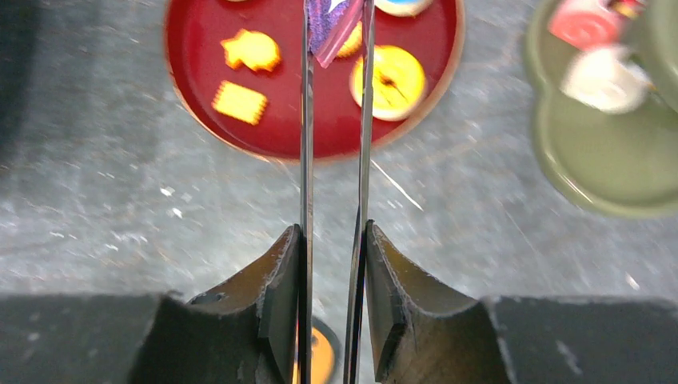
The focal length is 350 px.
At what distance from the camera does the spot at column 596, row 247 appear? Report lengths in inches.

about 12.5 in

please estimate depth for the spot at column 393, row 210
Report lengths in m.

about 0.335 m

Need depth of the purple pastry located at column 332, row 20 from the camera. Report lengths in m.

about 0.150 m

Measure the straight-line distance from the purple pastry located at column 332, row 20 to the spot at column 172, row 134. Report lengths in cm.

about 27.2 cm

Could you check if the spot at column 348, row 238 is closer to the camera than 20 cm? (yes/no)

no

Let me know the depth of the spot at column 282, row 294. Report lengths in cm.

about 8.2 cm

